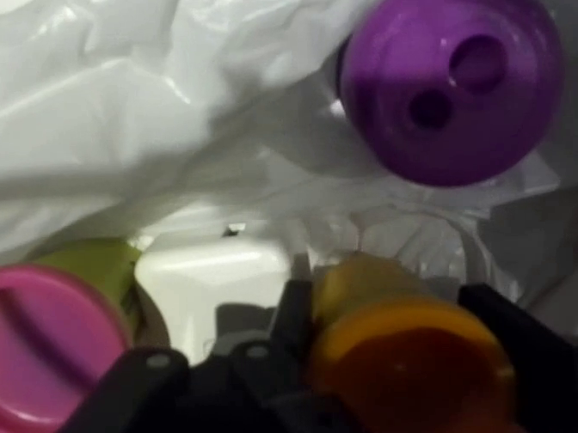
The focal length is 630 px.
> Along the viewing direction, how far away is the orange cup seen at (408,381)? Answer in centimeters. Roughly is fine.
around 13 centimeters
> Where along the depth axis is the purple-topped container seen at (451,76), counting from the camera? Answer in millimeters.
around 129 millimeters
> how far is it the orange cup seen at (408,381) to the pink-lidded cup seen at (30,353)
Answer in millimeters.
around 92 millimeters
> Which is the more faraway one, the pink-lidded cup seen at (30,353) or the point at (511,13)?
the pink-lidded cup seen at (30,353)
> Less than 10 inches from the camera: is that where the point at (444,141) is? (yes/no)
yes
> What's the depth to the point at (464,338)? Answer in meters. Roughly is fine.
around 0.13 meters
